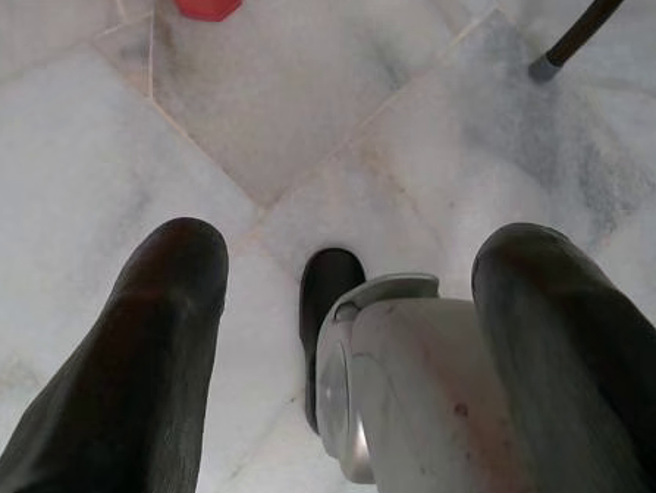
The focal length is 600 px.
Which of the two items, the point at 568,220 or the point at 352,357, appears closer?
the point at 352,357

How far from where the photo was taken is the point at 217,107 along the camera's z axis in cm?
62.4

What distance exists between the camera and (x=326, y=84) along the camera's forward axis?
63.3 cm

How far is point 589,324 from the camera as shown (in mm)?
73

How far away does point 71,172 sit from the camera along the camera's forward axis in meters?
0.615

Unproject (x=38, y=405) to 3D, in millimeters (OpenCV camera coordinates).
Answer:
(-31, 17, 62)

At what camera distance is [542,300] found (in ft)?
0.266

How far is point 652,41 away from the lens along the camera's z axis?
65.9 centimetres

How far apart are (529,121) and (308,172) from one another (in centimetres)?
24.6

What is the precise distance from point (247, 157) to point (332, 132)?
9.4 cm

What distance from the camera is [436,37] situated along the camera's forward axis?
2.106 ft

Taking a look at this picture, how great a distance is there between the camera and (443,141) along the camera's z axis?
25.32 inches

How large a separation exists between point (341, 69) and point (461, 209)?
7.78 inches

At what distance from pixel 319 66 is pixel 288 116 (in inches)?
2.49

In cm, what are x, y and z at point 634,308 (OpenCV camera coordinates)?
(3.9, 0.8, 7.7)

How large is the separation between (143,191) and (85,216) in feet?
0.215

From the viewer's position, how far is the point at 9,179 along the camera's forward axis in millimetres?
611

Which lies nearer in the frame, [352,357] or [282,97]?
[352,357]

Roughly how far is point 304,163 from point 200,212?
0.121 metres

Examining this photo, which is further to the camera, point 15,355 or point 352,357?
point 15,355

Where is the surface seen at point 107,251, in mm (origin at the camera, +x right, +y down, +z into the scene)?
(-232, 5, 618)
